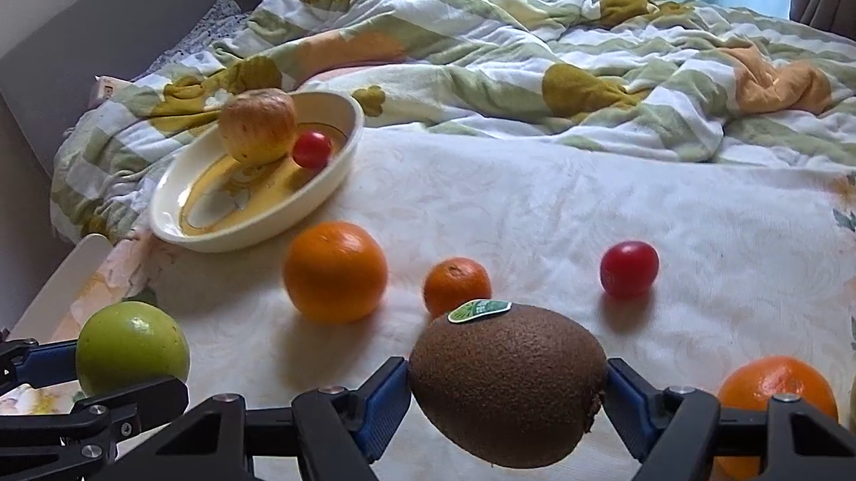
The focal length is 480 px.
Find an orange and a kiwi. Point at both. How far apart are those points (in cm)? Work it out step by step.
Orange: pixel (335, 270), depth ≈ 23.3 cm
Kiwi: pixel (512, 384), depth ≈ 11.2 cm
Gap across the image ≈ 8.9 cm
Depth gap = 23.3 − 11.2 = 12.1 cm
Straight-line distance = √(gap across the image² + depth gap²) = √(8.9² + 12.1²) = 15.0 cm
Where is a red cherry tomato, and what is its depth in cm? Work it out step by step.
Position in the image: (627, 265)
Edges: (600, 269), (658, 269)
Size in the image = 658 − 600 = 58 px
Real size ≈ 3.0 cm
Depth = focal length × real size / size in the image = 480 × 3.0 / 58 = 24.8 cm
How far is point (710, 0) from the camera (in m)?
1.204
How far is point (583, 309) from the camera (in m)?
0.246
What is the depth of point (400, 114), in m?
0.747
